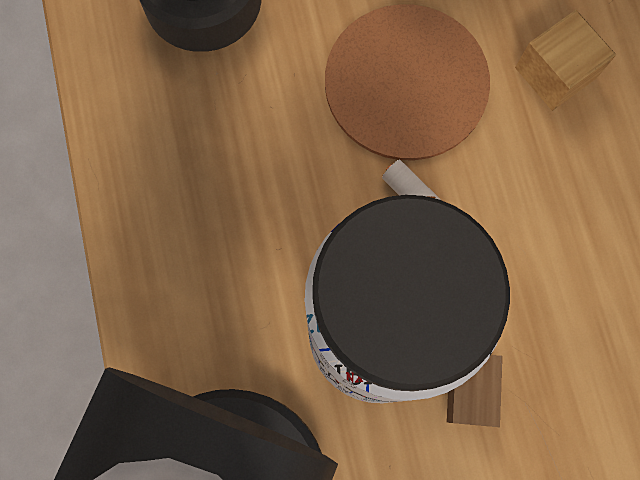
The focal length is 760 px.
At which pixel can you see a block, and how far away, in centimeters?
(478, 397), 38.2 centimeters

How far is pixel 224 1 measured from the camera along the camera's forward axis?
412mm

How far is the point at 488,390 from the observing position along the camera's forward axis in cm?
38.3

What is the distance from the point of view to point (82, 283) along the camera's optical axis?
103.7 cm

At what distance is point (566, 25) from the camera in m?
0.411

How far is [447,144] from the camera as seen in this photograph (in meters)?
0.427

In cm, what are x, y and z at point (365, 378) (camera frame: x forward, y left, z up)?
(25.5, -1.5, -4.7)

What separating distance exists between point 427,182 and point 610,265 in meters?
0.110

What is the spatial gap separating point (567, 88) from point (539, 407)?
0.170 metres

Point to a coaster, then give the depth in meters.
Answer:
(407,82), 0.435 meters

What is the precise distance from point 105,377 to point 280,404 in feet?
0.562

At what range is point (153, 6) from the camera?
16.23 inches

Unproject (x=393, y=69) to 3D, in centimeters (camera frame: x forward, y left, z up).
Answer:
(43.7, -4.2, 9.8)

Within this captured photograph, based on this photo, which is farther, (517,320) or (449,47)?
(449,47)

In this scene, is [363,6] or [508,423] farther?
[363,6]

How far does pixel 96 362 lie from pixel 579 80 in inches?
31.05

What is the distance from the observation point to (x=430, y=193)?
16.20 inches

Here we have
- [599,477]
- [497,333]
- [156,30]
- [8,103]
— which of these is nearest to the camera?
[497,333]

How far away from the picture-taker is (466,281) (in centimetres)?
26.0
